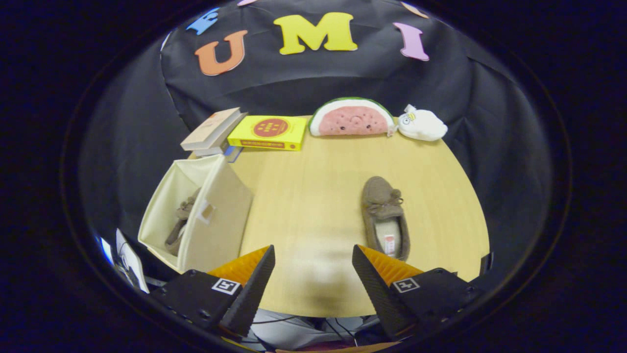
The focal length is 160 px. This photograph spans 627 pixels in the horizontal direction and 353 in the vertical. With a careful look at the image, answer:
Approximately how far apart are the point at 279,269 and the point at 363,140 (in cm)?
51.5

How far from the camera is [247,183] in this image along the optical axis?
1.408 ft

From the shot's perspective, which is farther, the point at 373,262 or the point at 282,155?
the point at 282,155

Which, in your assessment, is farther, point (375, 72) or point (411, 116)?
point (375, 72)

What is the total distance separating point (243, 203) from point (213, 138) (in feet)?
1.13

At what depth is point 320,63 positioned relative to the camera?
54.3 centimetres

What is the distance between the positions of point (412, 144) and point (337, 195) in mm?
399

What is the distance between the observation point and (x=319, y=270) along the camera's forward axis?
26.1 cm

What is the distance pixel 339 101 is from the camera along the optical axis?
477 millimetres

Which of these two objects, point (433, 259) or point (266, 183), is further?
point (266, 183)

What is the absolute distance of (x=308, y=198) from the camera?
1.267 ft

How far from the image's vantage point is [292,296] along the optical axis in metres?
0.22

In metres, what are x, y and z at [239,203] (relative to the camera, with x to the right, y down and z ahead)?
(-0.177, 0.062, 0.323)

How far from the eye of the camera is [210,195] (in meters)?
0.23

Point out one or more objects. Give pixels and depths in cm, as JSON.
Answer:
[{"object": "bare table", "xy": [303, 196], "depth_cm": 39.1}, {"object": "storage box", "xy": [196, 216], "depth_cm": 18.8}]

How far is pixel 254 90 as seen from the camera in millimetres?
657

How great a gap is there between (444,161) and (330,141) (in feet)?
1.47

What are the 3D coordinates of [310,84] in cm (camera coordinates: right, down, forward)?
(-3.6, -53.5, 64.0)
